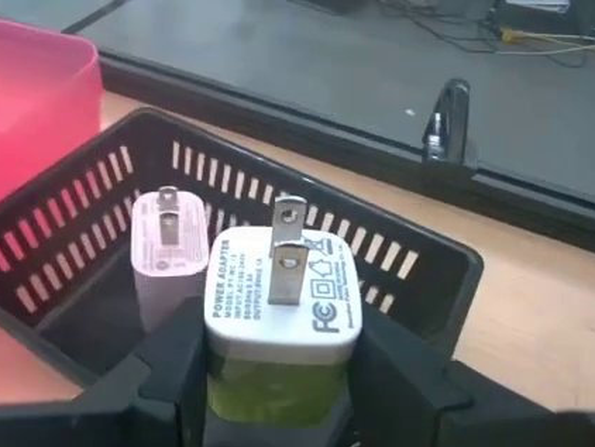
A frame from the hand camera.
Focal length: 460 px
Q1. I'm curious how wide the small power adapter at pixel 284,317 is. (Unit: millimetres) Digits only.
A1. 31

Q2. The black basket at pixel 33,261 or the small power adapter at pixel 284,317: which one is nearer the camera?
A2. small power adapter

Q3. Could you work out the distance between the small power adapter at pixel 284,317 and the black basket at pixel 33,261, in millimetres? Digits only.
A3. 124

